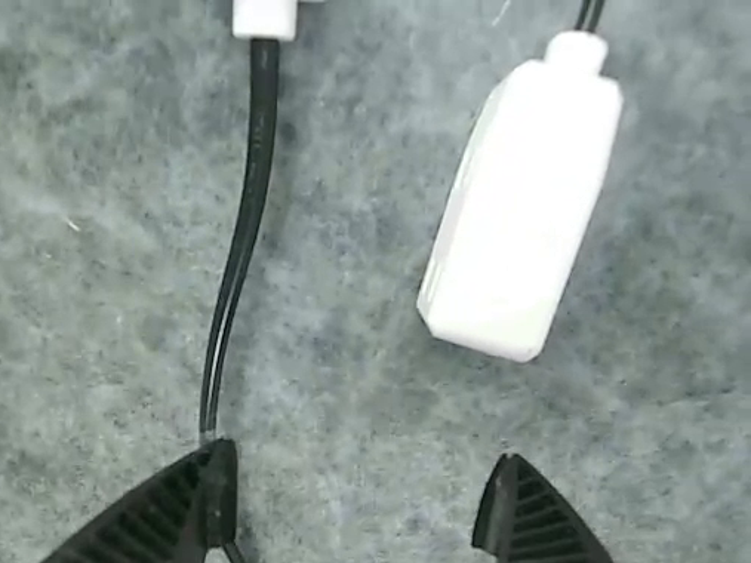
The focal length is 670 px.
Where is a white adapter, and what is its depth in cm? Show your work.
Position in the image: (529, 181)
Edges: (471, 347), (581, 33)
Apparent span = √((581 − 471)² + (347 − 33)²) = 333 px
Real span ≈ 6.1 cm
Distance from the camera = focal length × real span / apparent span = 670 × 6.1 / 333 = 12.3 cm
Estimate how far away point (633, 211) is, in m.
0.147
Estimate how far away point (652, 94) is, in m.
0.142
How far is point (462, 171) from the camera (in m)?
0.133
